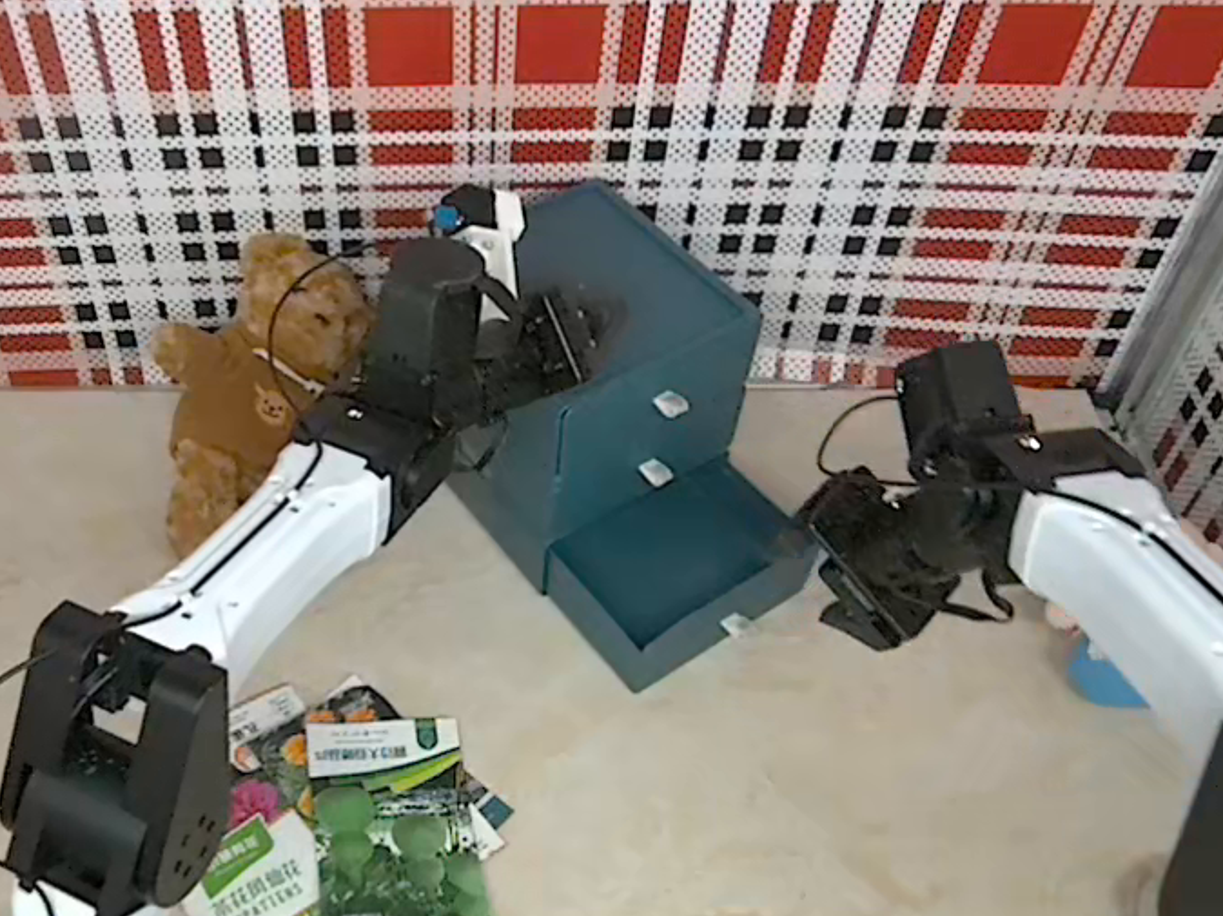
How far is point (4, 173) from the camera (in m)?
1.104
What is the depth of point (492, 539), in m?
1.132
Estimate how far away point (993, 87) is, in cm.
104.6
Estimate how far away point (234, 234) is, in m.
1.165
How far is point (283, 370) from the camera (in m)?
1.123
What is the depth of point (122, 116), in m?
1.064
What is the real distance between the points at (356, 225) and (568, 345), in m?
0.387
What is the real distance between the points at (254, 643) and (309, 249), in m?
0.604
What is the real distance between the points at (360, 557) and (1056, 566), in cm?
35.6
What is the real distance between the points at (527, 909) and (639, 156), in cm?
61.0
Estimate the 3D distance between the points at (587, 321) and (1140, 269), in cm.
57.4
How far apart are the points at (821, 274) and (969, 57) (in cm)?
23.7
